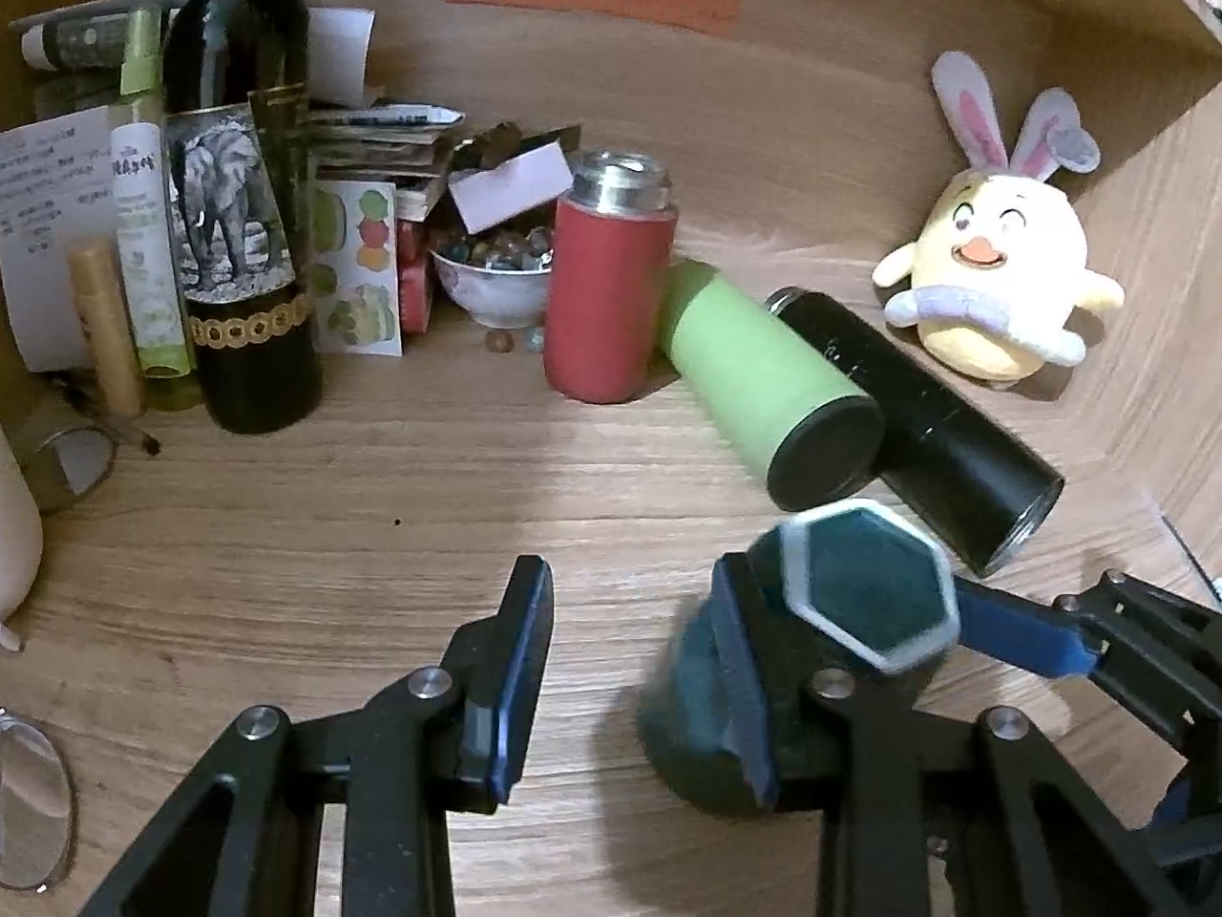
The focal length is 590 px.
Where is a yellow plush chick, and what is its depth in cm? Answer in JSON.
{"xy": [1000, 274], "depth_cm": 36.7}
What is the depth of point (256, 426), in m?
0.250
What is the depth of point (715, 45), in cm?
35.9
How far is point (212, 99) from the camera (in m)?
0.159
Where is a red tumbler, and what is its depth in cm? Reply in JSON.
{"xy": [618, 219], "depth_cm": 25.9}
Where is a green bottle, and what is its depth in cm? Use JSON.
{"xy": [798, 421], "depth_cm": 23.8}
